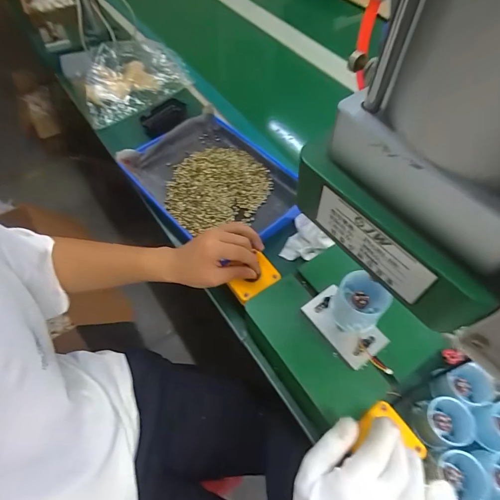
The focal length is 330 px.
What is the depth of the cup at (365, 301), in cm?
36.2
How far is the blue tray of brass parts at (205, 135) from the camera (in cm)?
63.2
